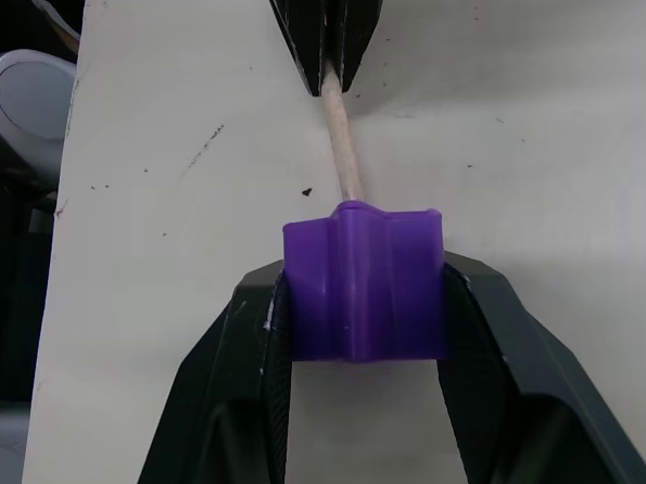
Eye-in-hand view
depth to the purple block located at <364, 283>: 0.08 m
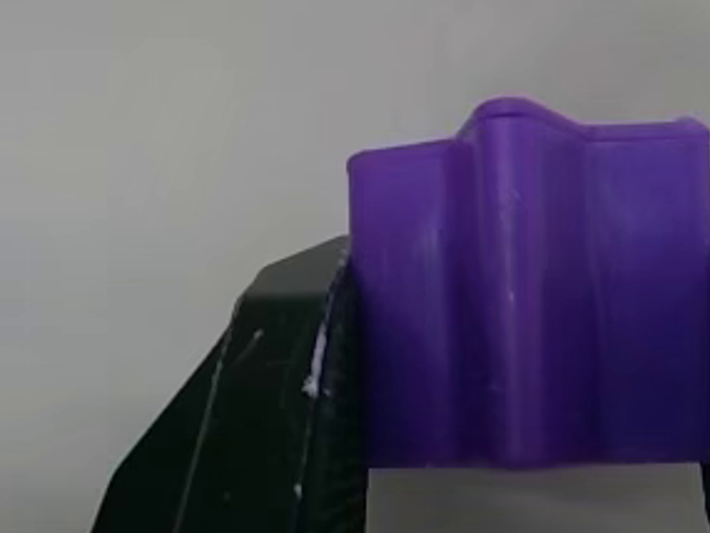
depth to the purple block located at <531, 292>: 0.08 m
